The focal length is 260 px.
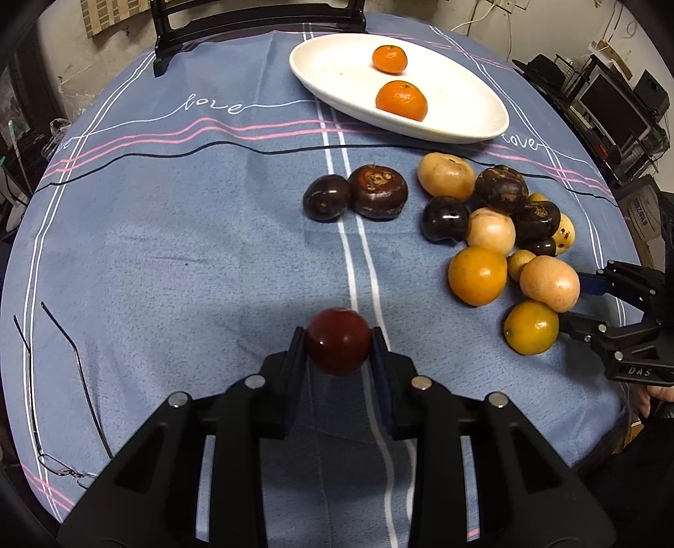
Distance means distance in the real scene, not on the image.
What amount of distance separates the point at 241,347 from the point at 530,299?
0.593 ft

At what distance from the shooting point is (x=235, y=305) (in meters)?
0.137

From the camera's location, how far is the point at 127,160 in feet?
0.536

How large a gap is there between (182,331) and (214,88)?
0.259 metres

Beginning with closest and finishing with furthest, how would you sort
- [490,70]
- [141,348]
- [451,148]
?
[141,348] < [451,148] < [490,70]

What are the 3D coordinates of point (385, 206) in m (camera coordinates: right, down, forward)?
(0.030, -0.038, 0.159)

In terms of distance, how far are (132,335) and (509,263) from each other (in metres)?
0.262

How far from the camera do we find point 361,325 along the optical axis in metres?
0.112

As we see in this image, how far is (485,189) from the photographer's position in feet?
0.508

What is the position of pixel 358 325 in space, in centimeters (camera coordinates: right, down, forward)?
(0.9, 2.5, 11.1)

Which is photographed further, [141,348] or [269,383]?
[141,348]

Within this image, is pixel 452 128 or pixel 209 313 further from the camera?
pixel 452 128

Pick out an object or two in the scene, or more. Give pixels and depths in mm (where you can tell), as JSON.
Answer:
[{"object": "small dark red fruit", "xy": [338, 346], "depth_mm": 105}, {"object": "thin black cable", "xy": [219, 143]}, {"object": "dark chair", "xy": [252, 21]}]

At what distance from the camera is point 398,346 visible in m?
0.138

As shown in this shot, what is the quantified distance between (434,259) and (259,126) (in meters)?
0.182

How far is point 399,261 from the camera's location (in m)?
0.162

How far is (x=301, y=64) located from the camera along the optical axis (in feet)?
0.701

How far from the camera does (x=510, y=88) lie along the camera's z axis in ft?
1.003
